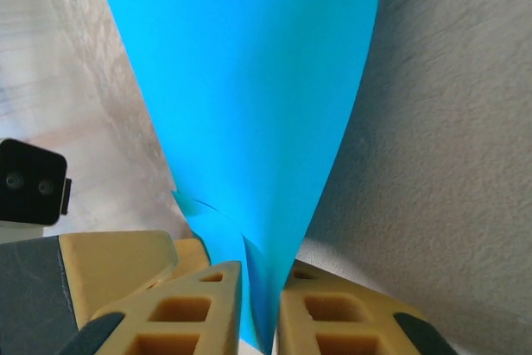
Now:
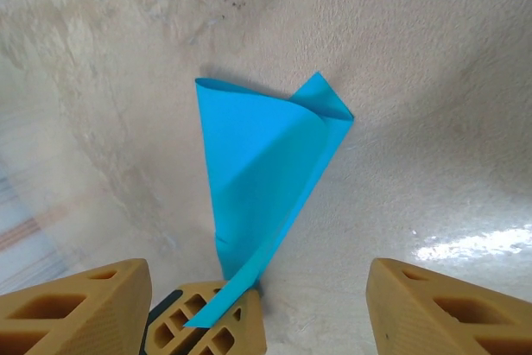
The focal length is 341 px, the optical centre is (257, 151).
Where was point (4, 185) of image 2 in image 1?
[1, 95]
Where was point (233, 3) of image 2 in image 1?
out of view
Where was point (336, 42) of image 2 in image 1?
out of view
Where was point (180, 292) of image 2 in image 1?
moved
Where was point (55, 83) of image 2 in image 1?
out of view
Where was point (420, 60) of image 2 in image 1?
out of view
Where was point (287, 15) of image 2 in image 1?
out of view
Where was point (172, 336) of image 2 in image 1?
out of view
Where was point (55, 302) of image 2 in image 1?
on the gripper
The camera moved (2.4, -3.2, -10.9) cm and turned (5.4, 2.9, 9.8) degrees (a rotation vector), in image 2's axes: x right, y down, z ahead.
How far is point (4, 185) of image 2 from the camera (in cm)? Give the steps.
Match in image 1: (1, 95)
Lens distortion: small
With the camera's turn undone = (1, 95) rotated by (-5.4, -2.9, -9.8) degrees = (-29, 173)
Parallax in x = -29 − 4 = -33 px
Pixels from centre = -29 − 257 = -286 px
Depth = (focal length × move right − pixels from centre × move ahead) ÷ parallax = (341 × 2.4 − (-286) × (-10.9)) ÷ (-33) = (818.4 − 3117.4) ÷ (-33) = -2299 ÷ (-33) = 69.7 cm
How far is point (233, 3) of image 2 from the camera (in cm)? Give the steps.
Match in image 1: out of view, so can't triangulate
Depth by eye ≈ 12.9 cm
